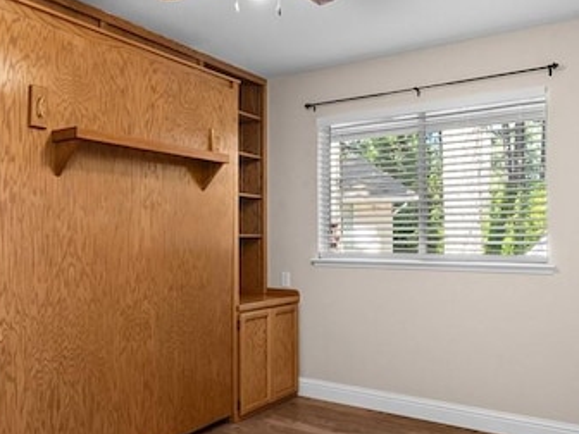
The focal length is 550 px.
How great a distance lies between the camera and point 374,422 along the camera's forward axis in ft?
12.0

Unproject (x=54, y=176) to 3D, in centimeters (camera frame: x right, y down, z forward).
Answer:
(-109, -18, 249)

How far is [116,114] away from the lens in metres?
2.81

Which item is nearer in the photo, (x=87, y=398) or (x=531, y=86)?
(x=87, y=398)

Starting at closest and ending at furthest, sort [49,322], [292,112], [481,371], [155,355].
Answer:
[49,322] → [155,355] → [481,371] → [292,112]

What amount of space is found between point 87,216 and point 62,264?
272mm

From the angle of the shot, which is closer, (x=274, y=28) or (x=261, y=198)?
(x=274, y=28)

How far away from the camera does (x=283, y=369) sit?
4.09 meters

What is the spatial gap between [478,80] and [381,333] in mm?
1813

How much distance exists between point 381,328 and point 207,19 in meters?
2.36

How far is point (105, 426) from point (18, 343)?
69 cm

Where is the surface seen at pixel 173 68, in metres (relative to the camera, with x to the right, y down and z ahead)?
(-0.67, -0.85, 3.18)

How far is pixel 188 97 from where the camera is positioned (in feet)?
10.8

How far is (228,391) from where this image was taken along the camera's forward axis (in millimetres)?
3540

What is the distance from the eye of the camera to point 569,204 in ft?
11.0

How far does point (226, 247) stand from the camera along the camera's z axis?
3.56m

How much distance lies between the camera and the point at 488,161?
12.0 ft

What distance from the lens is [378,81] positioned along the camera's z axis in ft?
13.3

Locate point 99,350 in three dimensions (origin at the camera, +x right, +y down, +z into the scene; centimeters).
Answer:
(-95, 67, 268)

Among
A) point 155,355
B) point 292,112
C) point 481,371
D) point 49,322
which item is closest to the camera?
point 49,322

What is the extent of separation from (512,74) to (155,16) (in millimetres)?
2198

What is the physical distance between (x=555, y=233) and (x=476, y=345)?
85 cm

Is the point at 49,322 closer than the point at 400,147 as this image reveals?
Yes
